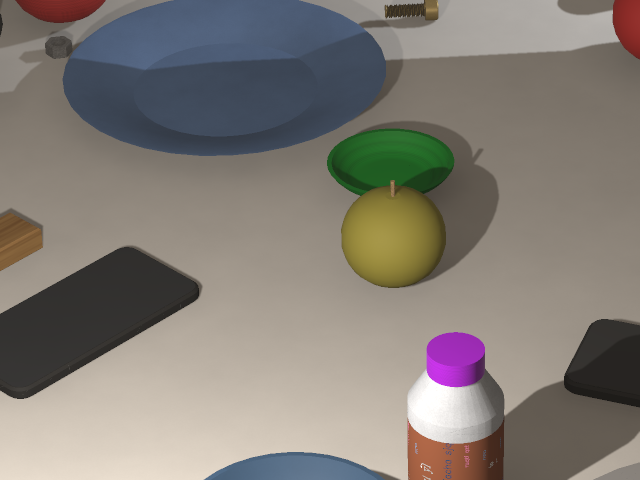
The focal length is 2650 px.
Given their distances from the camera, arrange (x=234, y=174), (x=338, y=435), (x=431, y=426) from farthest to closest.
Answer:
(x=234, y=174) → (x=338, y=435) → (x=431, y=426)

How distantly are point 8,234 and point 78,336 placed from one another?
110 mm

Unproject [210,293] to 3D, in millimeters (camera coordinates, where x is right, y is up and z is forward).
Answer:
(-65, -32, 1583)

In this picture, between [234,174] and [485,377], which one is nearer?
[485,377]

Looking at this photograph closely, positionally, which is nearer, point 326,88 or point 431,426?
point 431,426

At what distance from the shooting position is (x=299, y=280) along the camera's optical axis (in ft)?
5.22

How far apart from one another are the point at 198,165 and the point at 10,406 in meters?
0.27

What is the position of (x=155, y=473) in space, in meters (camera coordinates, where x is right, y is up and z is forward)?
(-0.089, -0.127, 1.440)

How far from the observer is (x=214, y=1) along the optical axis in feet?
6.08

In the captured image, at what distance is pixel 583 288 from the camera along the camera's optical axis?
157.6cm

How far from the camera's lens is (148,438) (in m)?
1.47

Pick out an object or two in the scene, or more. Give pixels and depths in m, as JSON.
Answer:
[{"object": "nut", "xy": [58, 47], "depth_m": 1.820}, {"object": "bowl", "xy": [390, 160], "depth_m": 1.695}]

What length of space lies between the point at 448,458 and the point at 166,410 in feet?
0.65

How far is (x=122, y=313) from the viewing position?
155.3 cm

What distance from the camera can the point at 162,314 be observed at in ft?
5.11

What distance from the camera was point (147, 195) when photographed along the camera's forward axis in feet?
5.50

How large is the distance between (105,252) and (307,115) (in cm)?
19.1

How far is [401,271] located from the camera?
61.13 inches
